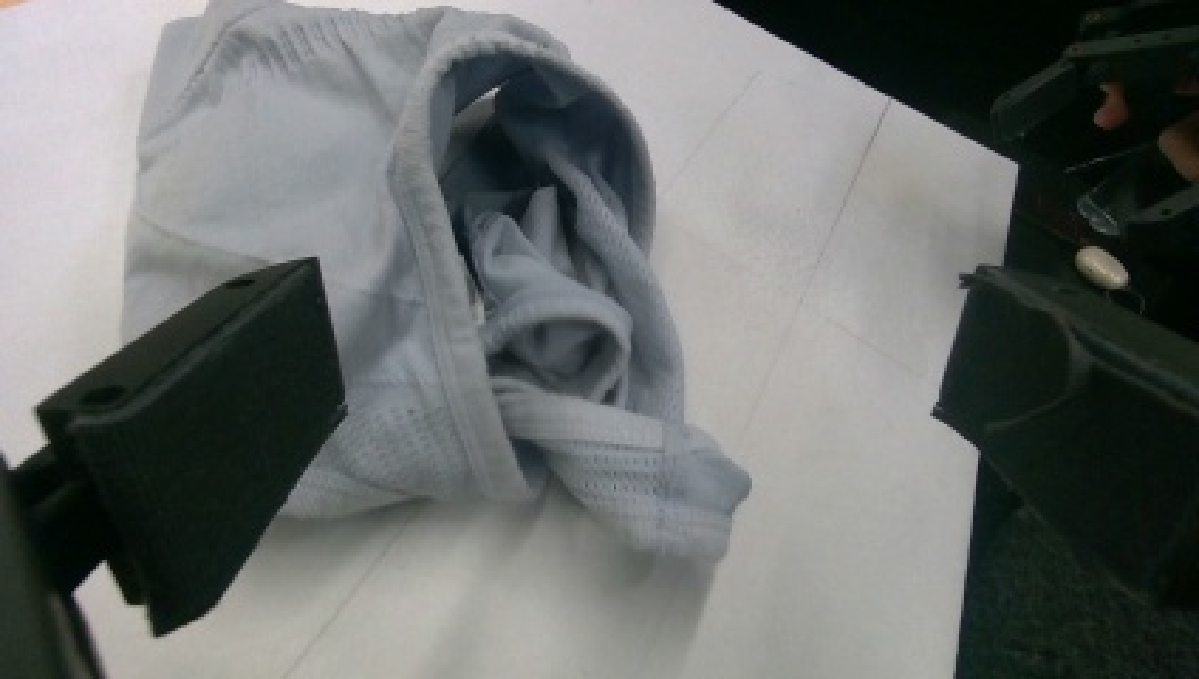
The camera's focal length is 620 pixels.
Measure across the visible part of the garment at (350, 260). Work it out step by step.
Real span ≈ 18.3 cm
Edge pixels: (127, 237), (659, 292)
Span in pixels = √((659 − 127)² + (292 − 237)²) = 535 px
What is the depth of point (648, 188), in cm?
25.2
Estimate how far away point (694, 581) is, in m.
0.224
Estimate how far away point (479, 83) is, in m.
0.222
